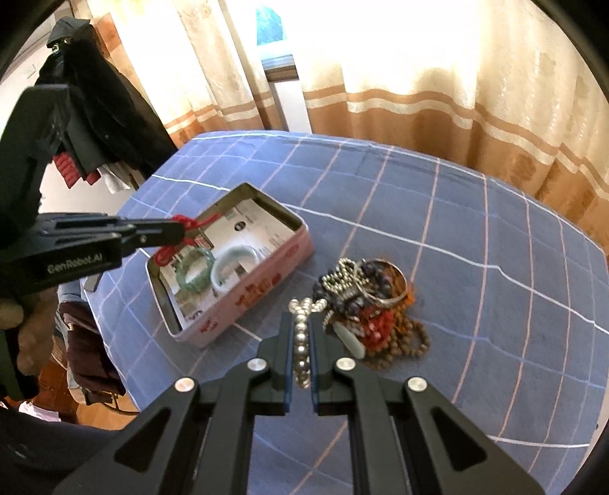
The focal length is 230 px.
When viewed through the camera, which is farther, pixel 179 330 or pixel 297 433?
pixel 179 330

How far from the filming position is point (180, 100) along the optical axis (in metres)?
0.848

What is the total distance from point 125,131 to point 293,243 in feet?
3.620

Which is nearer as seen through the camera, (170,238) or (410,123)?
(170,238)

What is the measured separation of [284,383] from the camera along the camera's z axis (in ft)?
0.219

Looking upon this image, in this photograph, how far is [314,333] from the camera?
92 mm

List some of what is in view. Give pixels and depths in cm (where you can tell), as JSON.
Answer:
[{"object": "green bangle", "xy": [196, 270]}, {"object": "pale jade bangle", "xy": [232, 263]}, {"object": "pearl strand", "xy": [301, 331]}, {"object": "pink tin box", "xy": [267, 282], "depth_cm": 26.1}, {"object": "red cord", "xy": [194, 223]}, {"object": "blue checked cloth", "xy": [475, 248], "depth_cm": 23.1}]

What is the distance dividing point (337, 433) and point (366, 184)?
32.6cm

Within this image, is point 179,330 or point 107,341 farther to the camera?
point 107,341

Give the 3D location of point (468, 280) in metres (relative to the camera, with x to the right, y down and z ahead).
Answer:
(0.196, 0.024, 0.215)

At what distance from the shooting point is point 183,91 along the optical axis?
2.537 feet

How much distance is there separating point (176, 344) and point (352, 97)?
71.4 centimetres

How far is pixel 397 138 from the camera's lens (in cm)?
61.8

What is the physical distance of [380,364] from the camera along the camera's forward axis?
0.629 ft

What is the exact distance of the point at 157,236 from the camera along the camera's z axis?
0.462 ft

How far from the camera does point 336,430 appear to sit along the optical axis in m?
0.173

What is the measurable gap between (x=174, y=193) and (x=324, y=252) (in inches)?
14.97

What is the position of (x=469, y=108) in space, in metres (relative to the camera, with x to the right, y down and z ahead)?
(0.450, -0.397, 0.386)
